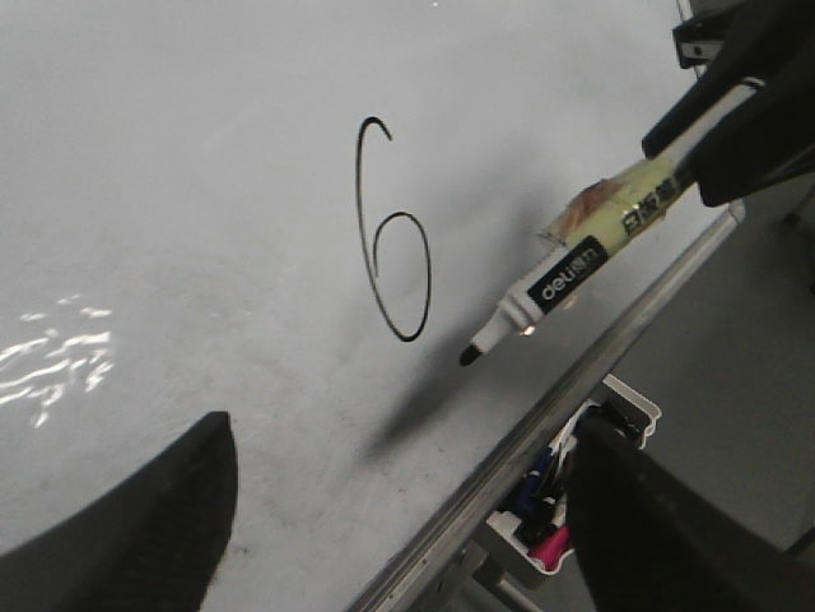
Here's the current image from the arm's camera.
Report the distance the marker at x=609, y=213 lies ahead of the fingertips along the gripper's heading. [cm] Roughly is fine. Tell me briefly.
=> The remaining forward travel before the fingers are even with the marker at x=609, y=213 is 8cm.
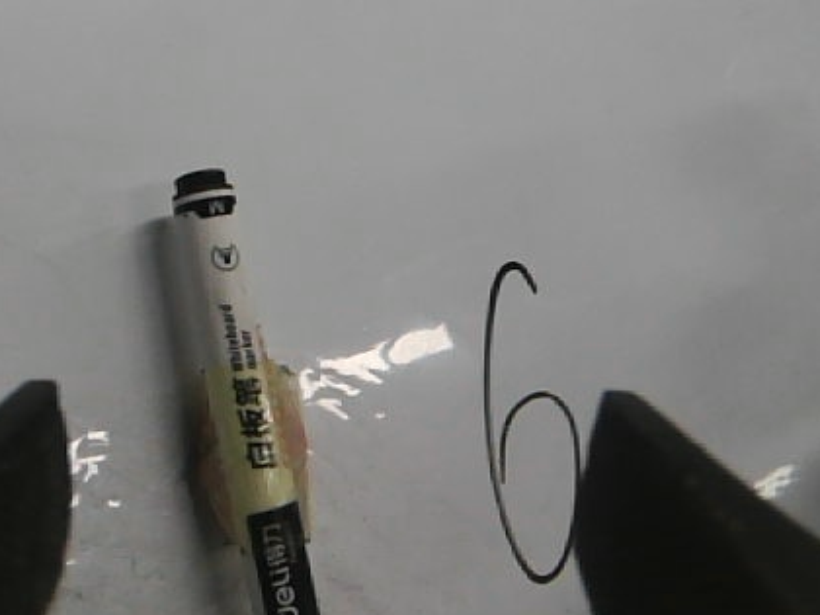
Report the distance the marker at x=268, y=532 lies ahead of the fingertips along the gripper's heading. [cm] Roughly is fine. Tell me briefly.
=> The remaining forward travel before the fingers are even with the marker at x=268, y=532 is 8cm.
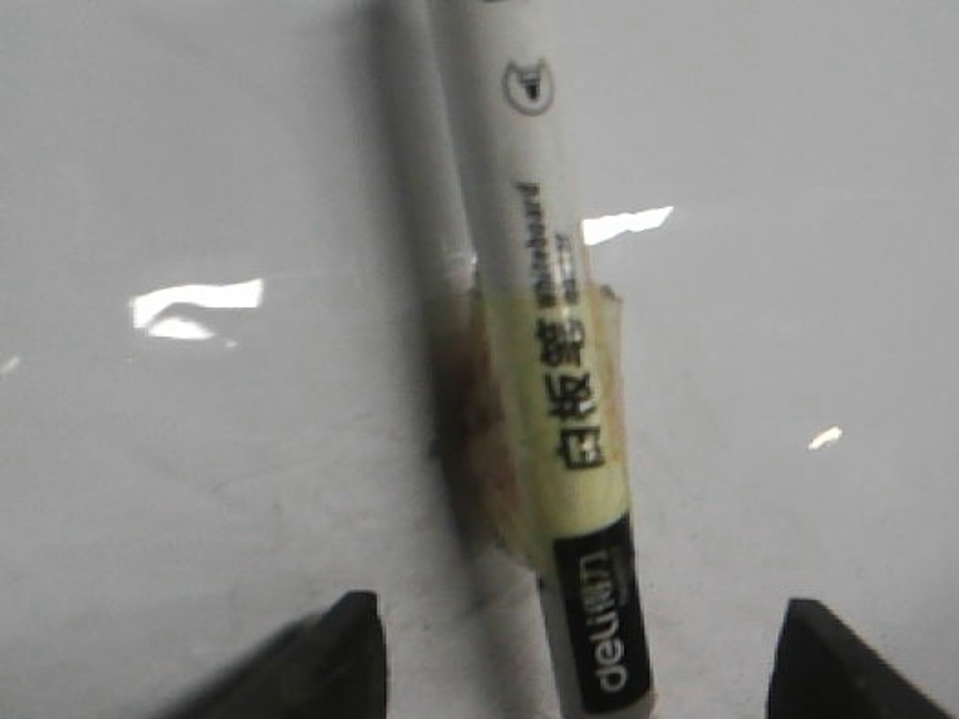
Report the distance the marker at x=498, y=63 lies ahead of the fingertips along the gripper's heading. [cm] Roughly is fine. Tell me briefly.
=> The remaining forward travel before the fingers are even with the marker at x=498, y=63 is 2cm.
